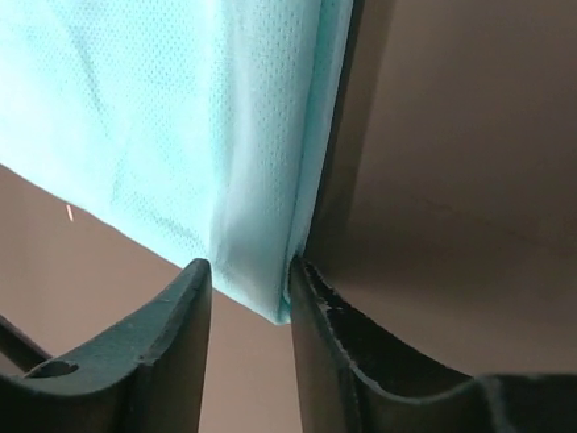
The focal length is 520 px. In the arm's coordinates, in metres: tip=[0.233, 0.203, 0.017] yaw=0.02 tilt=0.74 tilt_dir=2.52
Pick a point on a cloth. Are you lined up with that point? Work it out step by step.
Cloth: at (129, 40)
Going straight down, the gripper lands at: (250, 269)
Error right in the picture ~ -0.041 m
Error up in the picture ~ 0.060 m
Picture right, in the arm's axes = (cos(yaw), sin(yaw)) = (cos(0.02), sin(0.02)) = (1.000, 0.020)
Picture up, in the arm's axes = (-sin(yaw), cos(yaw)) = (-0.020, 1.000)
Move = error right * picture right + error up * picture up = -0.041 * (1.000, 0.020) + 0.060 * (-0.020, 1.000) = (-0.042, 0.059) m
New position = tip + move = (0.233, 0.203) + (-0.042, 0.059) = (0.191, 0.262) m
Length of the move = sqrt((-0.042)**2 + 0.059**2) = 0.072 m
Lined up (within 0.02 m)? 0.072 >= 0.02, so no
